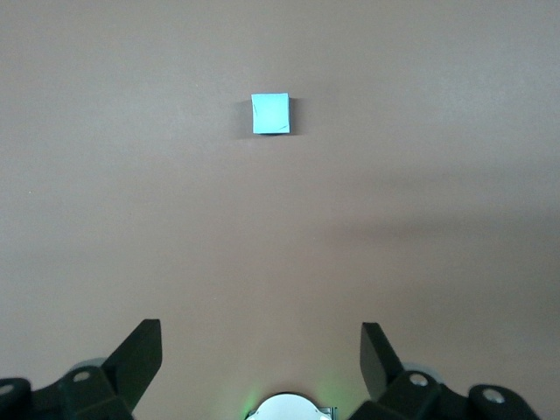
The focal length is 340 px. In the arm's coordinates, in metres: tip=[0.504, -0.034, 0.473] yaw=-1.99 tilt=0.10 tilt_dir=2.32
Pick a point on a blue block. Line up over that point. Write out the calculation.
Blue block: at (271, 107)
Where the gripper would land: (286, 201)
Error right in the image ~ -0.019 m
Error up in the image ~ 0.163 m
Image right, in the arm's axes = (cos(yaw), sin(yaw)) = (cos(-1.99), sin(-1.99)) = (-0.407, -0.913)
Image up, in the arm's axes = (-sin(yaw), cos(yaw)) = (0.913, -0.407)
Move = error right * image right + error up * image up = -0.019 * (-0.407, -0.913) + 0.163 * (0.913, -0.407) = (0.157, -0.049) m
Goal = tip + move = (0.504, -0.034) + (0.157, -0.049) = (0.661, -0.083) m
Length of the move = sqrt(0.157**2 + (-0.049)**2) = 0.164 m
Already lined up (within 0.02 m)? 0.164 >= 0.02, so no
